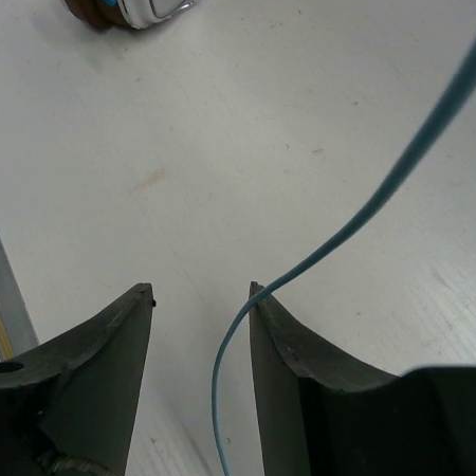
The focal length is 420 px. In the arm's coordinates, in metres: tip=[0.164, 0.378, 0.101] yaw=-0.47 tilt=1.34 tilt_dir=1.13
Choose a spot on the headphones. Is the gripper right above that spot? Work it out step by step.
Headphones: at (102, 10)
Spot straight below the gripper: (223, 345)
Offset right in the picture ≈ -0.085 m
Offset up in the picture ≈ 0.240 m
Picture right, in the arm's axes = (cos(yaw), sin(yaw)) = (cos(-0.47), sin(-0.47)) = (0.892, -0.453)
Picture up, in the arm's axes = (-sin(yaw), cos(yaw)) = (0.453, 0.892)
Move = offset right × picture right + offset up × picture up = -0.085 × (0.892, -0.453) + 0.240 × (0.453, 0.892) = (0.033, 0.253) m
Goal = tip + move = (0.164, 0.378) + (0.033, 0.253) = (0.197, 0.631) m
Length of the move = √(0.033² + 0.253²) = 0.255 m
Lined up (within 0.02 m)? 0.255 ≥ 0.02, so no
